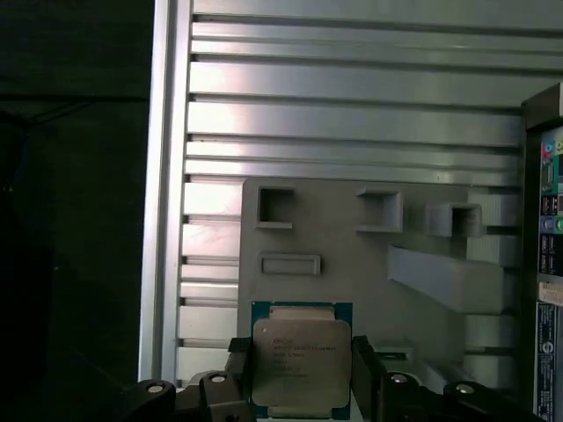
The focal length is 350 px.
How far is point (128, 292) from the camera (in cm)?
116.1
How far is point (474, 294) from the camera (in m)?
0.19
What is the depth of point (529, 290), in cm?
32.4
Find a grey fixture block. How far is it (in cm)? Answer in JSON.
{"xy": [466, 286], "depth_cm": 19.4}
